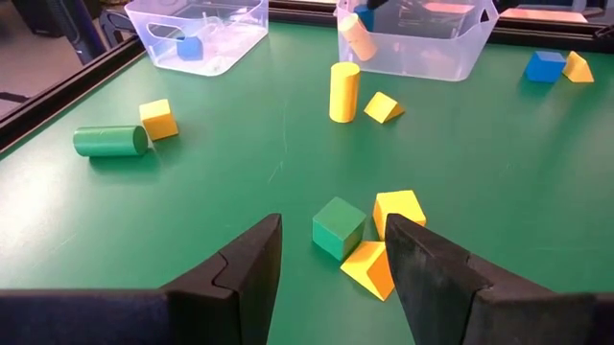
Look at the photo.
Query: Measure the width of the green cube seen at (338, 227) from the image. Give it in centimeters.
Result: Looks like 4 cm.
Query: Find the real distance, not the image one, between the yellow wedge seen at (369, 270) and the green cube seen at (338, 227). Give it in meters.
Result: Roughly 0.04 m in a straight line.
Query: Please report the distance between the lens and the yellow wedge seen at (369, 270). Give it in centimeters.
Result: Depth: 21 cm.
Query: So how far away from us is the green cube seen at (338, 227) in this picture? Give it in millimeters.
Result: The green cube seen at (338, 227) sits about 225 mm away.
